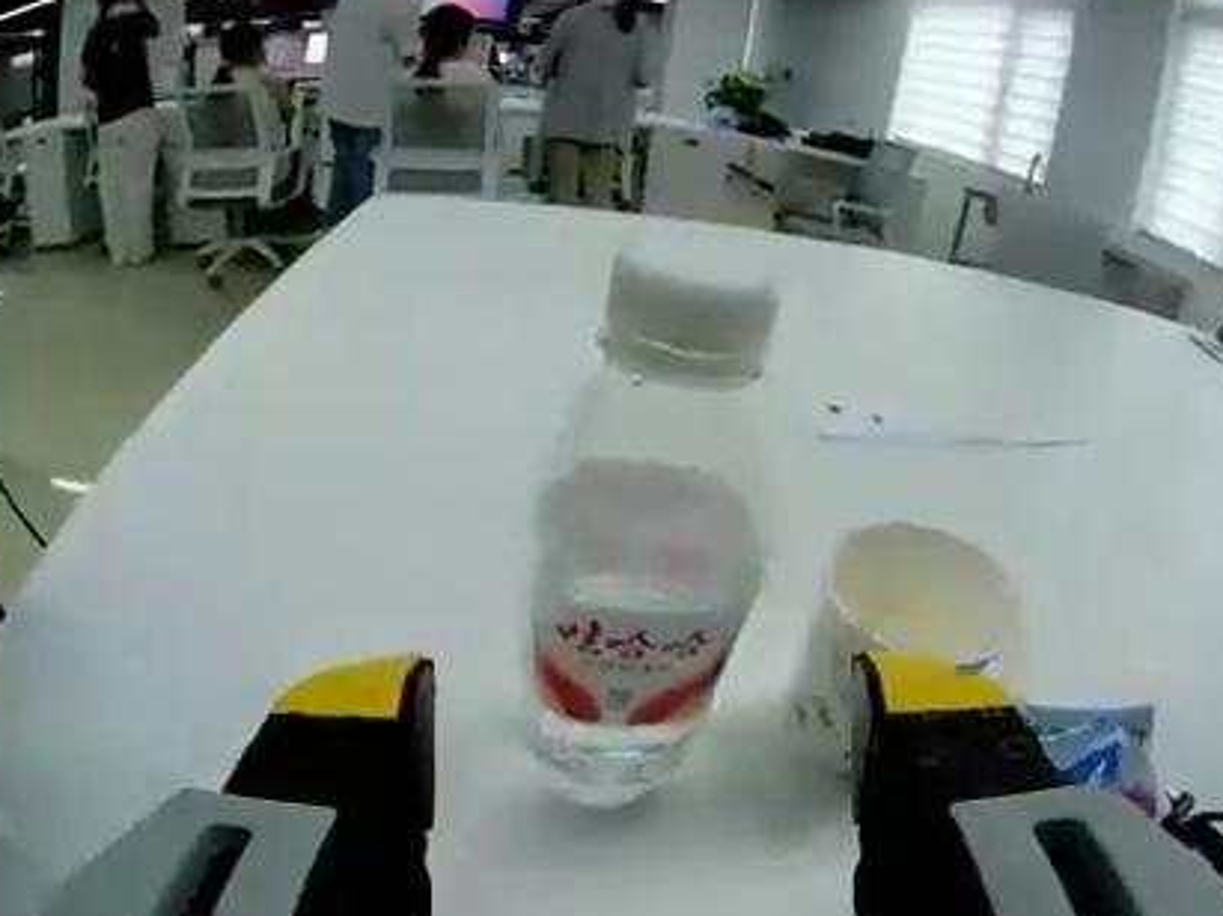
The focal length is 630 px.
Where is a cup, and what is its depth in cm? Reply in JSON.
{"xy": [909, 590], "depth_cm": 18.3}
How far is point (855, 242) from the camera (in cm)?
300.9
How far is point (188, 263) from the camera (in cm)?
246.3
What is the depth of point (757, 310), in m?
0.113
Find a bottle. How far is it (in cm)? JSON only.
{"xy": [653, 554], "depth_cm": 12.2}
